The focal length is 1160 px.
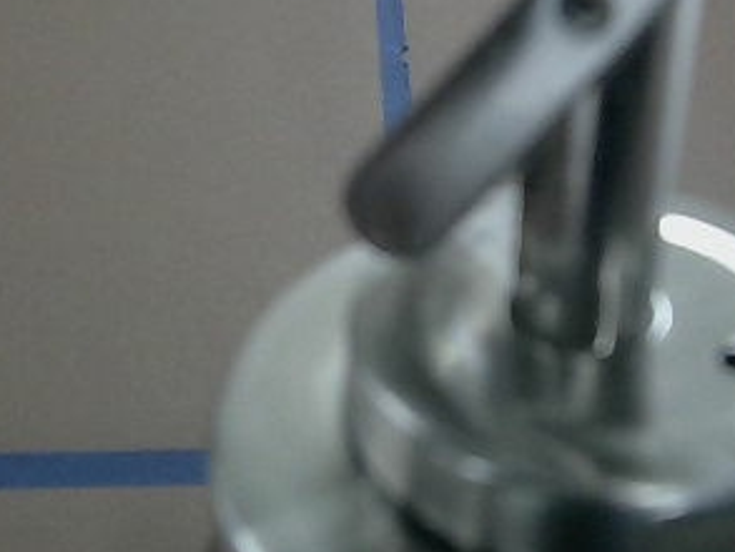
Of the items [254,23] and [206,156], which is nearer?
[206,156]

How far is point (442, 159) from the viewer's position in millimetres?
115

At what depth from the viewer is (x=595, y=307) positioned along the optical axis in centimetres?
13.1

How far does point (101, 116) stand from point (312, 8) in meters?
0.10

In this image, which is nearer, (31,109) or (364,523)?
(364,523)

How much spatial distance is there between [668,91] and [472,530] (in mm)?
51

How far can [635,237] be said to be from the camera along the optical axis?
0.13 m

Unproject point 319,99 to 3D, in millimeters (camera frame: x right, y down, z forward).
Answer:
(-16, -59, 387)

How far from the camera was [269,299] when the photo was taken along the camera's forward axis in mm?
322

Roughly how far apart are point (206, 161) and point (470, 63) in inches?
10.06

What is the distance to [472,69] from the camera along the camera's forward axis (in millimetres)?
114

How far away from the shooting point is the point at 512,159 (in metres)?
0.12

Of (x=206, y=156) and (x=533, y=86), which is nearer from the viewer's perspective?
(x=533, y=86)

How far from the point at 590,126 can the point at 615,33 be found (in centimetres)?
1.3

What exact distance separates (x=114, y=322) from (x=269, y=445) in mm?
180

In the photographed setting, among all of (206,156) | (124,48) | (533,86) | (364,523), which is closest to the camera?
(533,86)

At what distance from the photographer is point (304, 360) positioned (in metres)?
0.15

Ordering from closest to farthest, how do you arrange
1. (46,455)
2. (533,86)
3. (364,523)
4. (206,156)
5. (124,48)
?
(533,86)
(364,523)
(46,455)
(206,156)
(124,48)

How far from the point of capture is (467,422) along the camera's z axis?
5.00 inches

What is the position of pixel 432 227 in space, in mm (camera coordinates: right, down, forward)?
(7, -5, 117)

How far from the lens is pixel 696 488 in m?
0.12

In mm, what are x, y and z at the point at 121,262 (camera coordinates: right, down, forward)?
(-69, -4, 330)

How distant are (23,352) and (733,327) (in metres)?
0.21
